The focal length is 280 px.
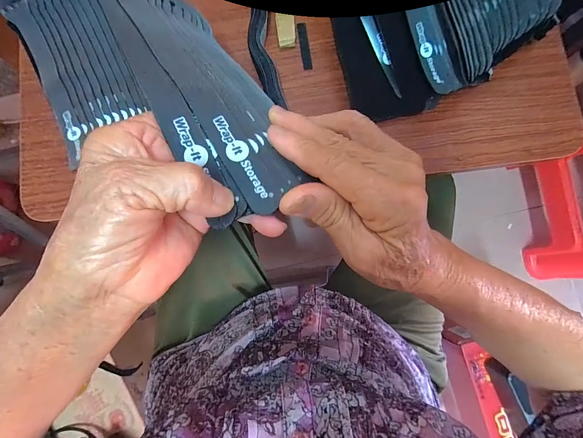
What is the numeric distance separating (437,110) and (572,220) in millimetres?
651

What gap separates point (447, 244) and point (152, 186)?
0.601 feet

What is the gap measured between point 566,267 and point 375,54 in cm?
82.7

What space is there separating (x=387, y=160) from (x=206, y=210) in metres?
0.101

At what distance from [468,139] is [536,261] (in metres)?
0.727

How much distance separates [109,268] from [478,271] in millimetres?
221

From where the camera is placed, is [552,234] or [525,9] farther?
[552,234]

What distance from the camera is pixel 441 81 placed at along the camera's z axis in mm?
269

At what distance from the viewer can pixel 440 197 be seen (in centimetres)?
41.3

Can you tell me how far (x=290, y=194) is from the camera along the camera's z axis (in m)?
0.145

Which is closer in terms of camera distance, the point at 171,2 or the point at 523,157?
the point at 171,2

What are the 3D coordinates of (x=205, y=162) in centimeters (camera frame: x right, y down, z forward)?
(-4.9, -3.2, 16.0)

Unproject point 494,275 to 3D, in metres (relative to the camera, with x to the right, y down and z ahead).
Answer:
(0.144, 0.040, 0.201)

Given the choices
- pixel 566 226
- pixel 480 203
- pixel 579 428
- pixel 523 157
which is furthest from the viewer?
pixel 480 203

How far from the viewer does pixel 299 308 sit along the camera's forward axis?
0.314m

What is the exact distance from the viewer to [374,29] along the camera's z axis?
27.5 centimetres

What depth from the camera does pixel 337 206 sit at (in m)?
0.155

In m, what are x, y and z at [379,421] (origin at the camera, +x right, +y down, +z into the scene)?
(0.062, 0.142, 0.199)

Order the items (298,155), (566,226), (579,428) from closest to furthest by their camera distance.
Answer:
(298,155), (579,428), (566,226)

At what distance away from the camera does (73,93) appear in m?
0.266

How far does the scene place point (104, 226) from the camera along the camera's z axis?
121 mm

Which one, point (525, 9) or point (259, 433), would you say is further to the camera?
point (525, 9)

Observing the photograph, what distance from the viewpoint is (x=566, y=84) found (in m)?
0.298
